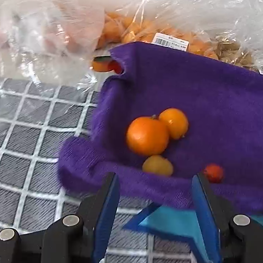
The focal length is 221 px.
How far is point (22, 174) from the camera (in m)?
0.191
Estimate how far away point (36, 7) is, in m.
0.263
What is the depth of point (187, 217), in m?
0.198
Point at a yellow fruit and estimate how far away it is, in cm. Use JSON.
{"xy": [158, 166], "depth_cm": 19.9}
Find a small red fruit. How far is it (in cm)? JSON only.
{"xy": [213, 173], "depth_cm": 20.7}
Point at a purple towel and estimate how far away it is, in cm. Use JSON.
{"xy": [231, 96], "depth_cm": 32.2}
